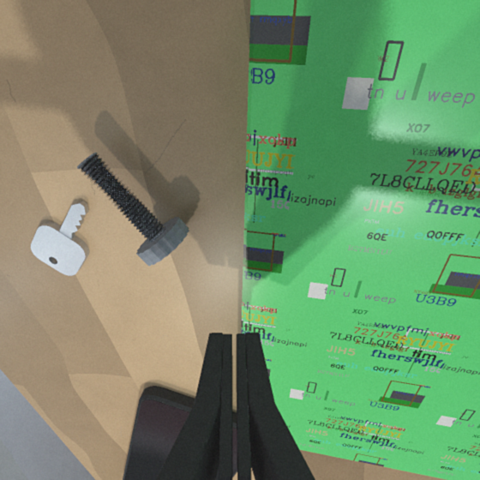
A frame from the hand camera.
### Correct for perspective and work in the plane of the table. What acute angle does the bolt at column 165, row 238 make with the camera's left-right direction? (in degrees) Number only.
53

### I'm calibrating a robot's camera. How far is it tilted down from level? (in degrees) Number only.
55

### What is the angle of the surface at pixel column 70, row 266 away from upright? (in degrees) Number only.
90

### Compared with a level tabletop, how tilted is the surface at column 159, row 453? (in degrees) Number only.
0

